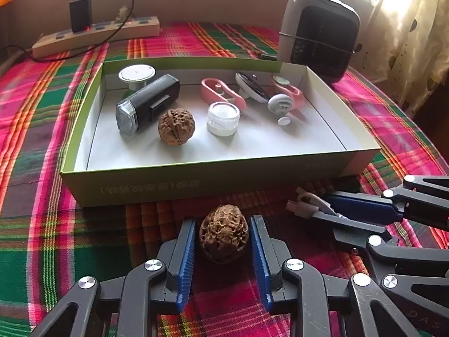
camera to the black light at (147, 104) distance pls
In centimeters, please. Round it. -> 17
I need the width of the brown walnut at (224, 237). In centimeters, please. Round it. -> 3
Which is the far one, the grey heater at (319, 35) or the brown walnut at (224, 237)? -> grey heater
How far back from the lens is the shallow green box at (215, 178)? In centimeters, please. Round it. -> 13
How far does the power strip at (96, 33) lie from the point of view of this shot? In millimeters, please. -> 299
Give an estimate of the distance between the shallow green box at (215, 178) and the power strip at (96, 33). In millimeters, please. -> 364
